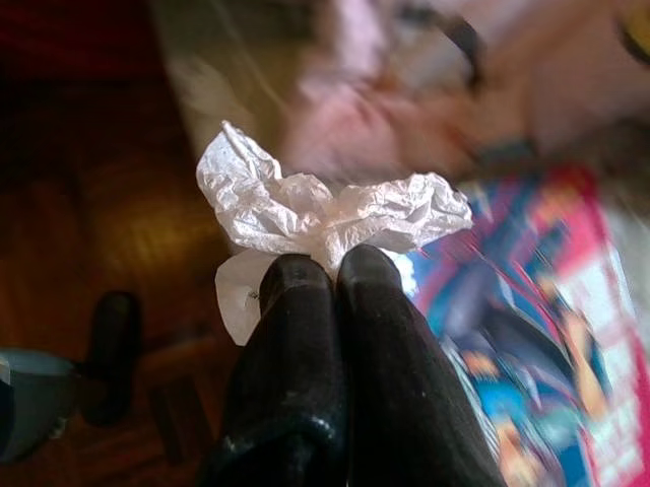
Calculate the distance from the surface at (419, 228) to the crumpled white tissue located at (326, 208). In cm, please.

Around 2.4 centimeters.

distance the surface at (395, 81) and the surface at (391, 245)
In cm, please.

Around 17.1 centimeters.

What's the distance from my viewpoint to the crumpled white tissue located at (326, 208)? In cm, please.

Around 10.2 centimeters.

How much distance separates the camera from the surface at (459, 207)? In cm, please.

Around 10.9 centimeters.

Tell me how far into the scene the surface at (395, 81) sits, measured from the camera. In cm, please.

Around 24.1 centimeters.

is the surface at (197, 459) behind the surface at (285, 254) depth-wise

Yes.

What distance separates the surface at (419, 228) from the camera? In cm, please.

Around 10.3 centimeters.

